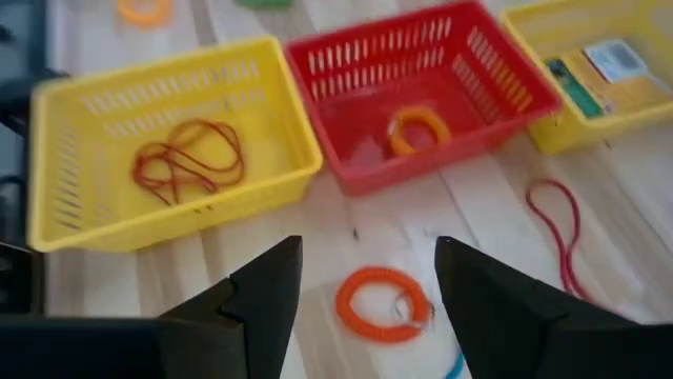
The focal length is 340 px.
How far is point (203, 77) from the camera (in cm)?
23.8
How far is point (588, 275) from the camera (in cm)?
22.3
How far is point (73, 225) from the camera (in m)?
0.192
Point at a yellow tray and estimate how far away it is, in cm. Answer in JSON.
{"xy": [101, 114], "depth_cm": 23.4}
